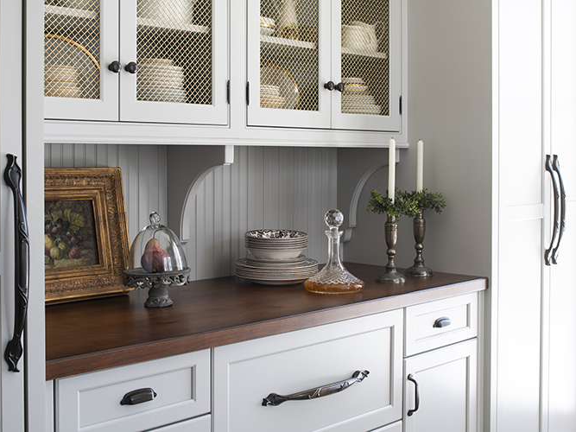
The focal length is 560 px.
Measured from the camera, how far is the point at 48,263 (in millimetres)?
1556

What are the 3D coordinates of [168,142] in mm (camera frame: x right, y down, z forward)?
(-331, -203, 1553)

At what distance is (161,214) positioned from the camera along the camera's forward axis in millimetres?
1854

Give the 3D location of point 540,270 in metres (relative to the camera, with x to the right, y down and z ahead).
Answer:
(1.00, 0.21, 2.22)

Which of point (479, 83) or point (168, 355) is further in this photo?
point (479, 83)

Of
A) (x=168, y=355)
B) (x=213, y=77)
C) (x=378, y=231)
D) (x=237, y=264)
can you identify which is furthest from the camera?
(x=378, y=231)

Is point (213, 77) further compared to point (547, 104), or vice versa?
point (547, 104)

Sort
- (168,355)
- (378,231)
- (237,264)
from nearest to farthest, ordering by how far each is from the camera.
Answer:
(168,355)
(237,264)
(378,231)

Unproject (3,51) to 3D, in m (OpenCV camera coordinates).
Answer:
(-0.48, -0.28, 0.95)

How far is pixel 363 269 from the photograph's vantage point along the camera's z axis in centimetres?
222

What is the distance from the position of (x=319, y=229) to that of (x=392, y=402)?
825 mm

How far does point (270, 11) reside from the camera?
1764mm

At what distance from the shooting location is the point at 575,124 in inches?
94.1

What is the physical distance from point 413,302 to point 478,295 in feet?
1.26

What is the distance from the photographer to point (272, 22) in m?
1.77

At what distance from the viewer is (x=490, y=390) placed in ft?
6.52

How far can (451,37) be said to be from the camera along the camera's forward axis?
2.07 meters

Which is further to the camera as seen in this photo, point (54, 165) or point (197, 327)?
point (54, 165)

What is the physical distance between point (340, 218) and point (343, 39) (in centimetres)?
65

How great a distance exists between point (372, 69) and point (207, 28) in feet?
2.31

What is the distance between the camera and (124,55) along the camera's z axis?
144 cm

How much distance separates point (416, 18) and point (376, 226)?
0.83m

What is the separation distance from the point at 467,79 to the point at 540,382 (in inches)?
48.6
